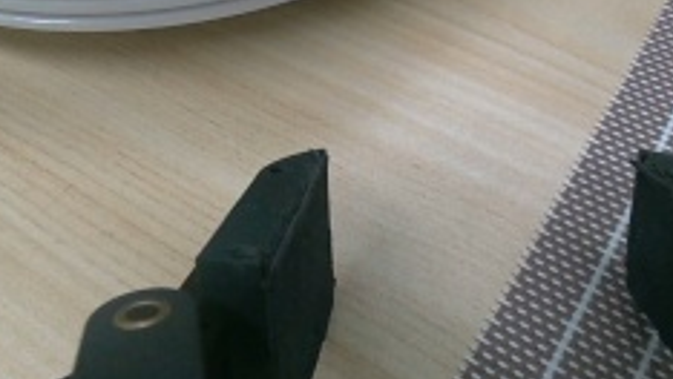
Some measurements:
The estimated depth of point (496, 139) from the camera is 4.8 in.
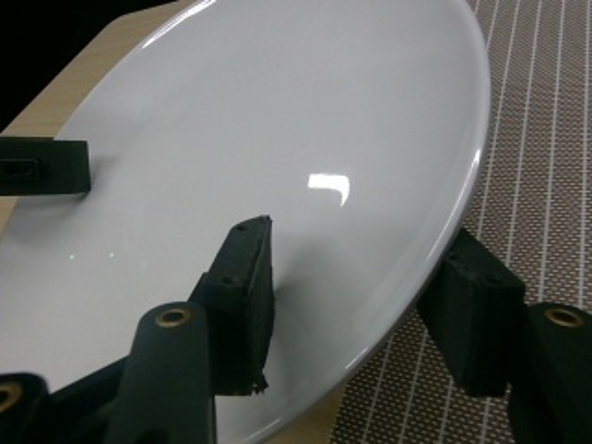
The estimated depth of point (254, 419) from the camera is 3.1 in.
